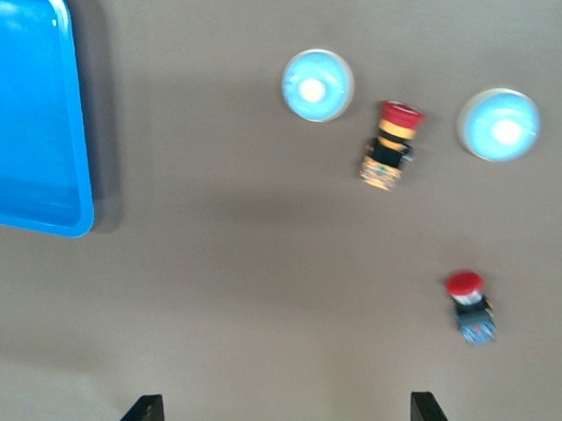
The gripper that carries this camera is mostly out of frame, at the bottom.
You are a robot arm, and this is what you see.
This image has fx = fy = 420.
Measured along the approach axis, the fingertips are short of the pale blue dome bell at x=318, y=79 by 21.5 centimeters.
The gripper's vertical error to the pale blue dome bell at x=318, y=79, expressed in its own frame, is 18.1 centimeters up.
